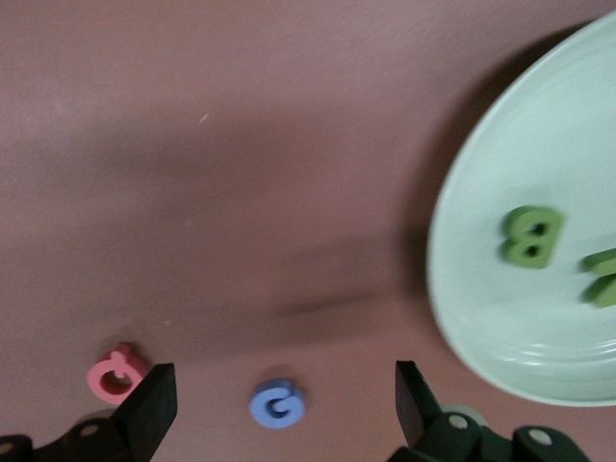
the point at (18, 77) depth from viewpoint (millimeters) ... 162
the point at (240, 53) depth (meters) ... 0.161
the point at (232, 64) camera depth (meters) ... 0.162
